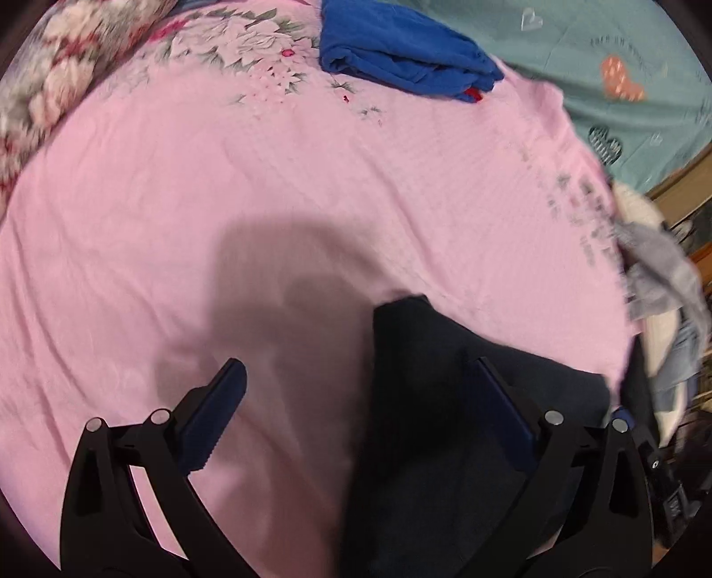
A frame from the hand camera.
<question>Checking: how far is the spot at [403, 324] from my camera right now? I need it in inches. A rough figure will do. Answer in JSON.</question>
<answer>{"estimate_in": 6}</answer>
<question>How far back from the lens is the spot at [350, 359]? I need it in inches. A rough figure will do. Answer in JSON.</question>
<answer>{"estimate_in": 6}</answer>
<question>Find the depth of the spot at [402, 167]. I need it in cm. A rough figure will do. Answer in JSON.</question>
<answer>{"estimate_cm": 21}</answer>
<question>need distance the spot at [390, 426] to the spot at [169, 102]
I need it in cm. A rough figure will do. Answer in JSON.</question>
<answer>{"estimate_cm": 29}</answer>
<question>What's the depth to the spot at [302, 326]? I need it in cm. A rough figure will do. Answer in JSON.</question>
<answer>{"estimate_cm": 15}</answer>
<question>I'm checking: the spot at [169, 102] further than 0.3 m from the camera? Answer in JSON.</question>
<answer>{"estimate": false}</answer>
